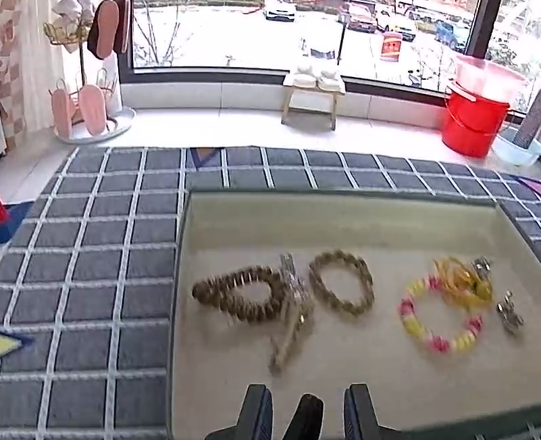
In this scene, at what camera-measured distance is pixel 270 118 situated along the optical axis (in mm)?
1944

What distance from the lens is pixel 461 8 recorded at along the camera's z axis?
1.78 m

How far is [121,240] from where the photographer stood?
326 millimetres

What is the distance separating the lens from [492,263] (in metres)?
0.34

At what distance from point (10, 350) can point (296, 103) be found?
1826mm

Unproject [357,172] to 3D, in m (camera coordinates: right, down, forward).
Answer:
(0.093, -0.053, 0.444)

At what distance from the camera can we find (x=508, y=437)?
0.20 m

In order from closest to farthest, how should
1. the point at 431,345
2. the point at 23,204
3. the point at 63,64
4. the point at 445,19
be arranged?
the point at 431,345
the point at 23,204
the point at 63,64
the point at 445,19

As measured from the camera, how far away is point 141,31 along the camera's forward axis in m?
1.85

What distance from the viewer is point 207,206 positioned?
0.33 meters

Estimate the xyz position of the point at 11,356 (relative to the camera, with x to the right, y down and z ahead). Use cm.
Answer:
(-17.5, 8.1, 22.8)

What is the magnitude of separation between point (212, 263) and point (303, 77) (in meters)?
1.66

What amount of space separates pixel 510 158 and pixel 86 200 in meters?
2.06

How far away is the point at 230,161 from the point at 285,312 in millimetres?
223

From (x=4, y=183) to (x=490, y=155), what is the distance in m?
2.21

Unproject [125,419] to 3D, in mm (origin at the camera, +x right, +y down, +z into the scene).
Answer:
(-84, 108, 204)

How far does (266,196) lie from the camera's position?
1.110 ft

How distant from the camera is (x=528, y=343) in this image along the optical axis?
0.26 meters

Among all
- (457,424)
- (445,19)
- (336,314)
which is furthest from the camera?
(445,19)

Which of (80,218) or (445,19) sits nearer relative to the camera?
(80,218)

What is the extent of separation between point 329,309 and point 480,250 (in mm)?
175

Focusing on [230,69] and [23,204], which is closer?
[23,204]

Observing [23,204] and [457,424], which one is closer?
[457,424]
